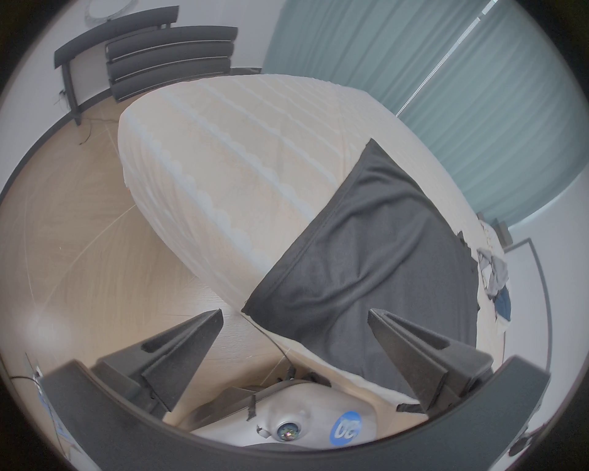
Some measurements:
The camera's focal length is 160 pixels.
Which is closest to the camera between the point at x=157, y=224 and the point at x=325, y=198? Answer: the point at x=325, y=198
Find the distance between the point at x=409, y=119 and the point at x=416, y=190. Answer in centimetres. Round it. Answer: about 136 centimeters
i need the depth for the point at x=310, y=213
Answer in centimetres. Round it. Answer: about 18 centimeters
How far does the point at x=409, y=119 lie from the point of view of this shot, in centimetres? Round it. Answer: about 101 centimeters
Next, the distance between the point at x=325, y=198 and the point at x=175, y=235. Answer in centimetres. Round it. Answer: about 23 centimeters
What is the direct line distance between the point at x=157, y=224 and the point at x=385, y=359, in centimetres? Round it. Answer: about 42 centimeters
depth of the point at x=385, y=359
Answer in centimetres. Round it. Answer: about 15 centimeters
